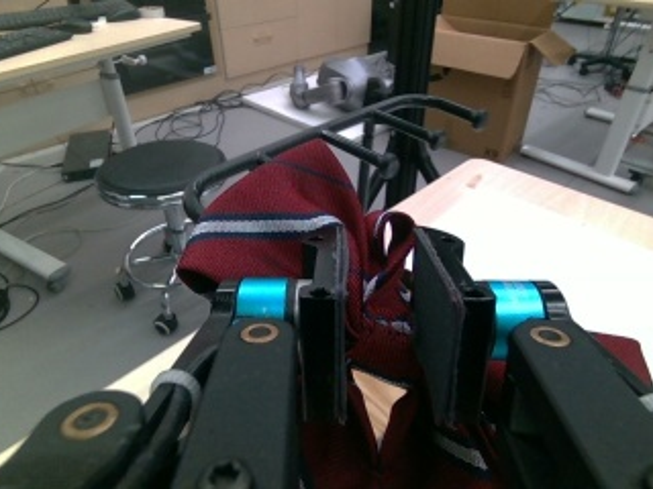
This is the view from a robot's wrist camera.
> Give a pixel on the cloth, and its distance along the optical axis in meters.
(272, 208), 0.124 m
